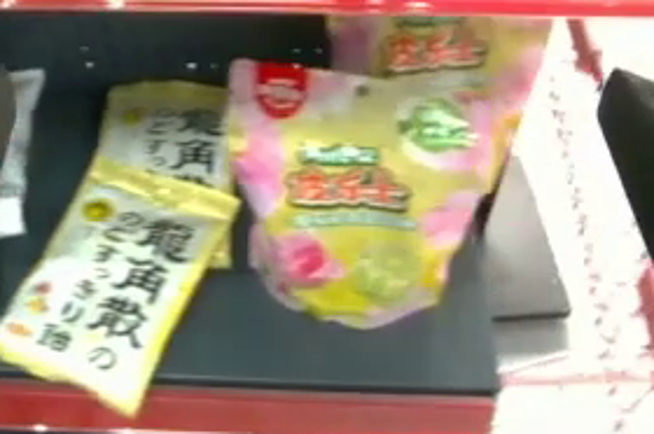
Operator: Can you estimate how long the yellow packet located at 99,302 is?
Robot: 0.183 m
